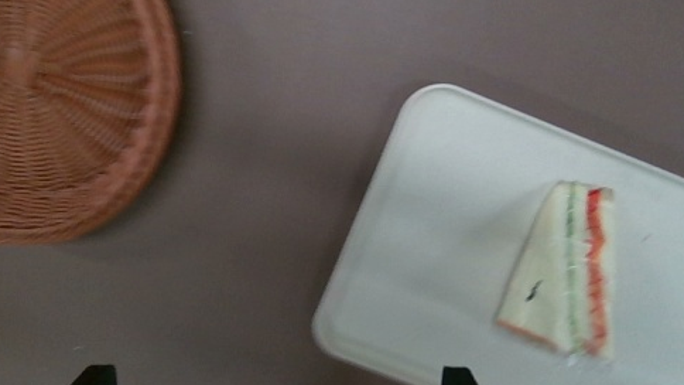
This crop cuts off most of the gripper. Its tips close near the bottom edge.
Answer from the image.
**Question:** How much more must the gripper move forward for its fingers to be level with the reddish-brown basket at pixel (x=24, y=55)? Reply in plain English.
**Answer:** Projected onto the approach axis, the distance from the fingertips to the reddish-brown basket at pixel (x=24, y=55) comes to 319mm.

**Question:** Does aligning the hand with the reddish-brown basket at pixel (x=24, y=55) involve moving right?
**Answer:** No.

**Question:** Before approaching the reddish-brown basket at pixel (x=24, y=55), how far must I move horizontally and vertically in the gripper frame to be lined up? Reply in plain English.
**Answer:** The in-plane displacement from the gripper axis to the reddish-brown basket at pixel (x=24, y=55) amounts to 237mm left and 120mm up.

